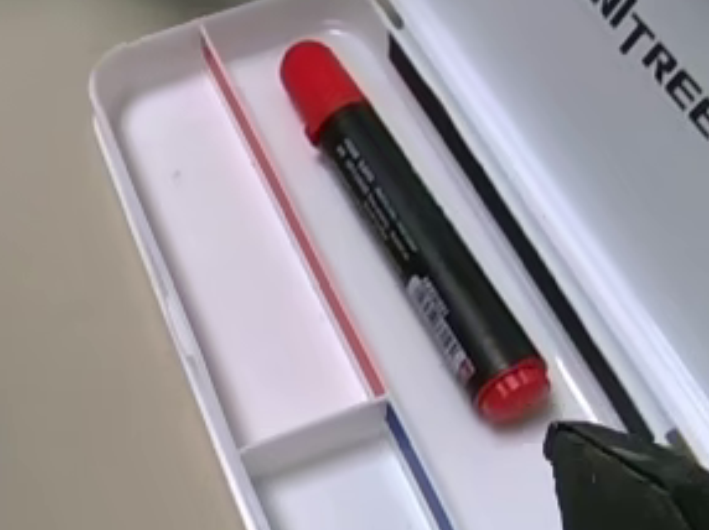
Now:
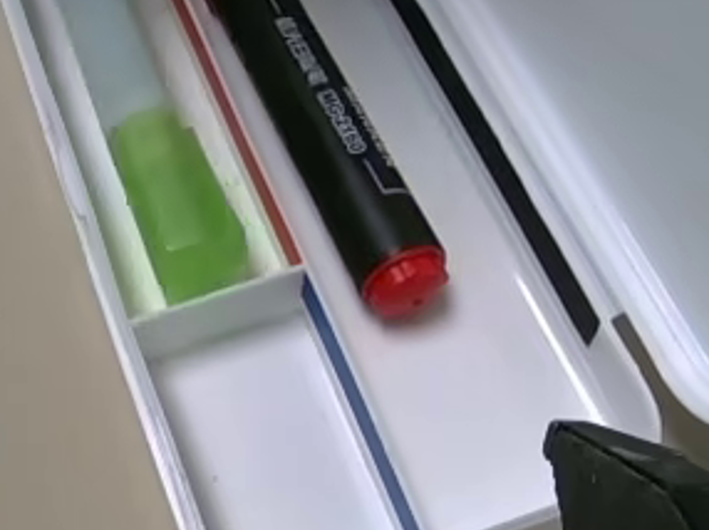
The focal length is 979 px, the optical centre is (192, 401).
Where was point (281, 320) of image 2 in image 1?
[369, 442]
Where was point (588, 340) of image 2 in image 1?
hidden
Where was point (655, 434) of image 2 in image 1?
out of view
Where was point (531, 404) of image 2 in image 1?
hidden
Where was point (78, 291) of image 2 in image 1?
[188, 421]
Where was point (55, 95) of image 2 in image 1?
[160, 248]
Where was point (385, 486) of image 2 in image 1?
out of view
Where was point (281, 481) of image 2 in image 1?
out of view
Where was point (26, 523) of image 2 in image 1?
out of view
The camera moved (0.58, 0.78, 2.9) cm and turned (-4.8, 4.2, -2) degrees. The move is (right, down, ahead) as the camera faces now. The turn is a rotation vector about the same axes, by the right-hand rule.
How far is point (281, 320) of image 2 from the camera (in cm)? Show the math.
Same point in image 1: (369, 442)
Lens distortion: small
With the camera's turn undone = (369, 442) rotated by (4.8, -4.2, 2) degrees = (296, 365)
Parallax in y = 365 - 320 = 45 px
Pixels from centre = 365 - 401 = -36 px
Depth = (focal length · move down - pixels from centre · move ahead) / parallax = (979 · 0.78 - (-36) · 2.9) / 45 = (763.62 - (-104.4)) / 45 = 868.02 / 45 = 19.3 cm
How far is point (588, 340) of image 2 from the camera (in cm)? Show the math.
Same point in image 1: hidden, so can't triangulate
Estimated depth ≈ 18.4 cm
